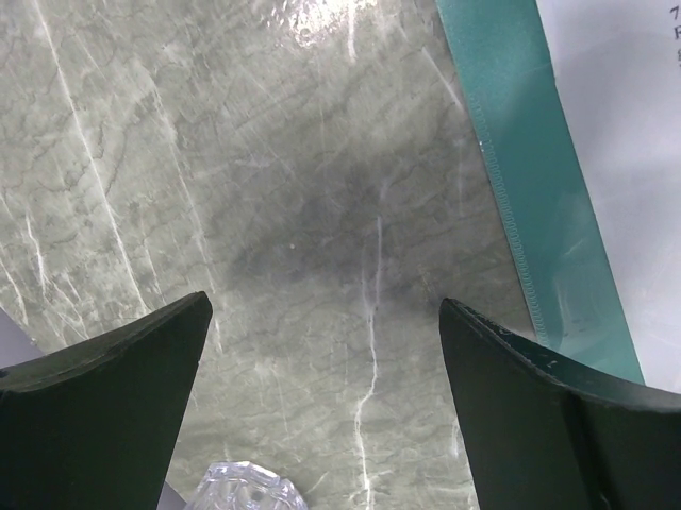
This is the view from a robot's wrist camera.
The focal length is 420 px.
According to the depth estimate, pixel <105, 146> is 0.148 meters from the camera.
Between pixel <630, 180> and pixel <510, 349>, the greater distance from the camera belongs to pixel <630, 180>.
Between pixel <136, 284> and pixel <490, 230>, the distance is 0.145 meters.
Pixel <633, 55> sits 0.102 meters from the camera.
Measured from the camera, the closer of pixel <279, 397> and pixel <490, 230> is pixel <490, 230>.
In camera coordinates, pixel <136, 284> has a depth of 0.180 meters.
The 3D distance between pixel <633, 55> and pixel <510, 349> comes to 0.079 meters.
